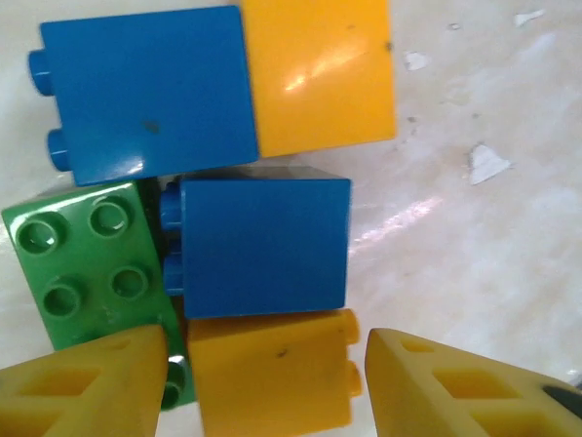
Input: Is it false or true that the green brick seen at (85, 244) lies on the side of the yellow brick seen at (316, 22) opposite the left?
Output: false
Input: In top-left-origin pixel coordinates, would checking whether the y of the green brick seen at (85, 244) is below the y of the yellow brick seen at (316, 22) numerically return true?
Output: no
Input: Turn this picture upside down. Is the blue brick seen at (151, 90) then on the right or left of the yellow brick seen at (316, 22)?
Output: right
